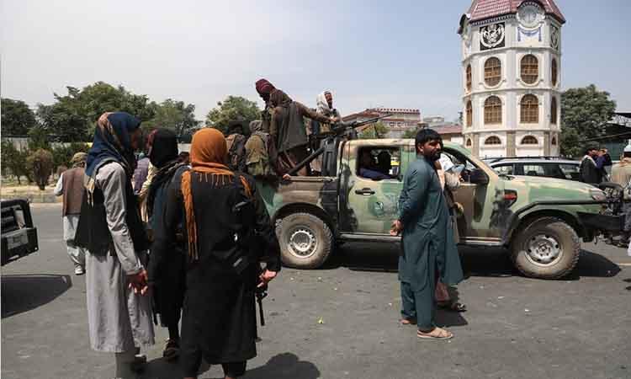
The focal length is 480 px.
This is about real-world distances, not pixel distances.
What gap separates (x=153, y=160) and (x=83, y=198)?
31.1 inches

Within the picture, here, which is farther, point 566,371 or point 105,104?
point 105,104

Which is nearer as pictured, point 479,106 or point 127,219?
point 127,219

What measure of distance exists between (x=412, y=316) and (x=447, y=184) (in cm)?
164

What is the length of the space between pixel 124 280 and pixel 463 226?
4.54m

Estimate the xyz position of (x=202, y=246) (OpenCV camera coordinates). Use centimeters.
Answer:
(-69, 35, 296)

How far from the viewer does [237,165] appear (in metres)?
7.41

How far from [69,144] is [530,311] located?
2759 centimetres

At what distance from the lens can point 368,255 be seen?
822 centimetres

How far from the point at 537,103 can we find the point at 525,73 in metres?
3.00

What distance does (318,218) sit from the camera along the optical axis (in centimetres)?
709

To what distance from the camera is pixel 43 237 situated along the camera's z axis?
10.2 metres

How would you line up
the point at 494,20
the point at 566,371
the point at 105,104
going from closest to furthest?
the point at 566,371, the point at 494,20, the point at 105,104

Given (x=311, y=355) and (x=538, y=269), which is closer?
(x=311, y=355)

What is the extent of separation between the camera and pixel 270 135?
23.9ft

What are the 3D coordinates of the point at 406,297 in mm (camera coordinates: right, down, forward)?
(904, 1071, 4785)

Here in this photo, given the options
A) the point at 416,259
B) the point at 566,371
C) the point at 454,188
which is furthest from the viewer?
the point at 454,188

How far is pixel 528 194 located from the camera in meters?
6.32

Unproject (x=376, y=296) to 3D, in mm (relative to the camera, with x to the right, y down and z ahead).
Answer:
(741, 1293, 5871)

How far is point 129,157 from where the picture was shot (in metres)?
3.41

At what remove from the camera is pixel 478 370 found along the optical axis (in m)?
3.79

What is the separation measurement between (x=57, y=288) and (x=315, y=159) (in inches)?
159

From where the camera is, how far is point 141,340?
3.40 m
